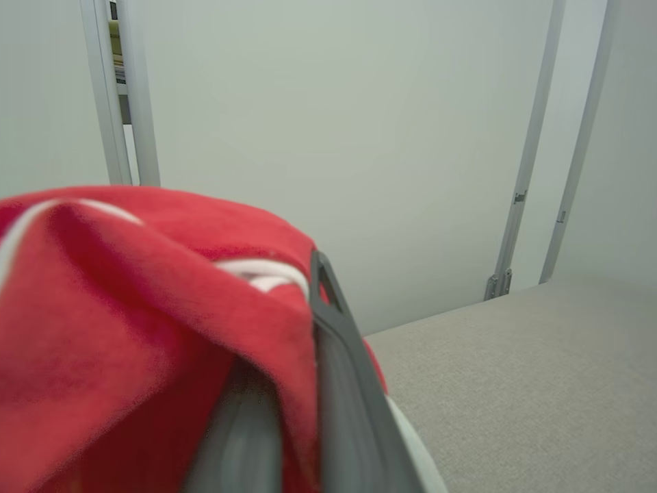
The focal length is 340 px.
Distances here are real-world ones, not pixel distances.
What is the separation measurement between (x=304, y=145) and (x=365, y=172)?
0.552 feet

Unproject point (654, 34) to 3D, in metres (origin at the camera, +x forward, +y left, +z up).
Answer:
(0.745, -0.737, 0.478)

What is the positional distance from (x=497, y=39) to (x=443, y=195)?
0.40 m

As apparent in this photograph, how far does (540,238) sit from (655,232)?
31.3 centimetres

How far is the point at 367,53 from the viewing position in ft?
2.21

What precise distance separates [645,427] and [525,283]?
851mm

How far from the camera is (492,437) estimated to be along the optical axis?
15.41 inches

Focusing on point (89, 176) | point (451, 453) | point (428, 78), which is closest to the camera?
point (451, 453)

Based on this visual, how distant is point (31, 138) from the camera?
45.6 cm

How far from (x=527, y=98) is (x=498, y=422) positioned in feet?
2.99

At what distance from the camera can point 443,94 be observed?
0.81m

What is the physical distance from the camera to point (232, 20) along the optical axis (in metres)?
0.53

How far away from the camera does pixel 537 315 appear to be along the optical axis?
0.66 meters

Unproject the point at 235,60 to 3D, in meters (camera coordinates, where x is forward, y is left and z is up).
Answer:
(0.560, 0.161, 0.322)

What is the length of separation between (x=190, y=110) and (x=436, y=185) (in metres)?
0.64

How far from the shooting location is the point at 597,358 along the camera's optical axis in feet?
1.76

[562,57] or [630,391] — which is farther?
[562,57]

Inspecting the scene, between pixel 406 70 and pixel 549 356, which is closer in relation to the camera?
pixel 549 356

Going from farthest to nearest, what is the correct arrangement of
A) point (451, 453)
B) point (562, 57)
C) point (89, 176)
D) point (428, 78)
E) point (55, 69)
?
point (562, 57), point (428, 78), point (89, 176), point (55, 69), point (451, 453)

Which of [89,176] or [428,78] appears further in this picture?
[428,78]

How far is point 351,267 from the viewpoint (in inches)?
34.00

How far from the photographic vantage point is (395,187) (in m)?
0.84

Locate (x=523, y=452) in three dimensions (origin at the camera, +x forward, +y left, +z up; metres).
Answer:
(0.373, -0.214, -0.227)
